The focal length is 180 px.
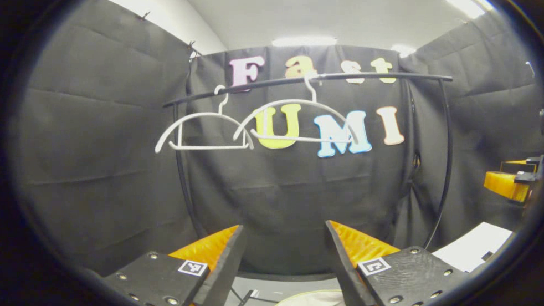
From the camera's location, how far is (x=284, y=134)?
45.63 inches

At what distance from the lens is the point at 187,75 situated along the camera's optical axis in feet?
4.085

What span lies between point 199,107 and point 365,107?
119.7 centimetres

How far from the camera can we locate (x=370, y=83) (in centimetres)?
109.7

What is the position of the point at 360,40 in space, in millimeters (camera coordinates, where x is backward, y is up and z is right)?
(-2222, 2213, 1541)

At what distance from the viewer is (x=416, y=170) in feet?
3.097

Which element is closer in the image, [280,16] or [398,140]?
[398,140]

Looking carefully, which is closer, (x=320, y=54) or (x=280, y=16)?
(x=320, y=54)

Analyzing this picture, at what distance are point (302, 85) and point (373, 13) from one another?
2101 millimetres

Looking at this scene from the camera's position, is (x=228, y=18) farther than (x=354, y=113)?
Yes

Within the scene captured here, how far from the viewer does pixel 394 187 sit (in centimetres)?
105.7

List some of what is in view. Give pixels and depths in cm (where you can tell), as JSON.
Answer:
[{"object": "white sheet", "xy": [474, 245]}, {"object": "black rail", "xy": [370, 75], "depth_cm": 39.7}]

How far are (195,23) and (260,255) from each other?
9.642 feet

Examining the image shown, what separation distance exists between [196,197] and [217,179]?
0.232 metres

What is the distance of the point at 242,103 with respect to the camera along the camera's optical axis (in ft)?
3.880

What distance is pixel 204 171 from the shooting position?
116.4cm

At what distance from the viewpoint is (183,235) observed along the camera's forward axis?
979 millimetres

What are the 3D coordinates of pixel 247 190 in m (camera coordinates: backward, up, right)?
(-1.142, -0.282, -0.160)
